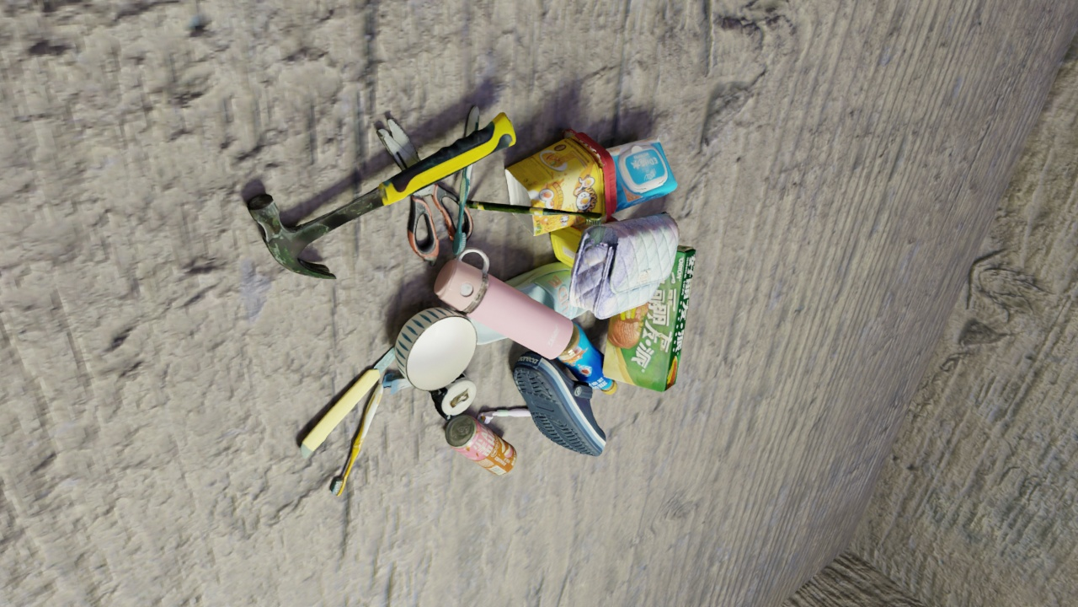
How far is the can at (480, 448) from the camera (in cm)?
125.4
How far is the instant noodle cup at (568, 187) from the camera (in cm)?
105.2
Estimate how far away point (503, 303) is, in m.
1.034
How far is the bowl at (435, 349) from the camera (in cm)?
105.7
